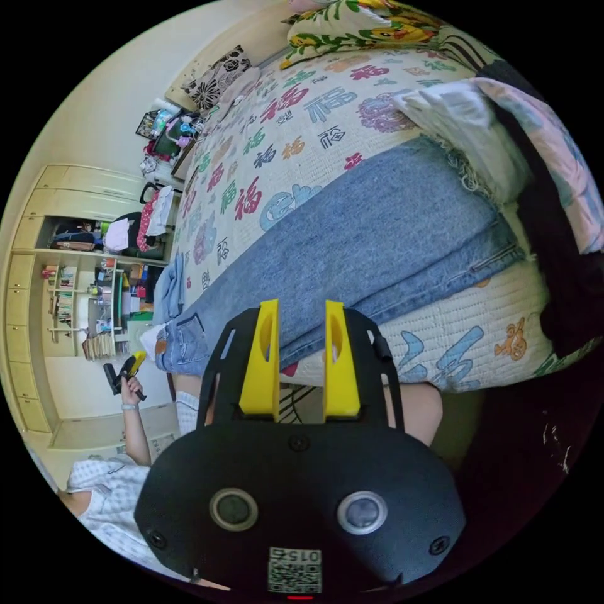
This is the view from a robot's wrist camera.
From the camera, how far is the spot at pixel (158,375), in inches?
I'd say 83.3in.
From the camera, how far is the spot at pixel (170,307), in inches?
I'd say 23.5in.
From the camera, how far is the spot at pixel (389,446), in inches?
I'd say 1.6in.
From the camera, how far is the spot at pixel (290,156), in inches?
I'd say 12.5in.
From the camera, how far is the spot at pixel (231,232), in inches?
I'd say 17.0in.
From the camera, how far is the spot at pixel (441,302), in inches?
I'd say 6.9in.
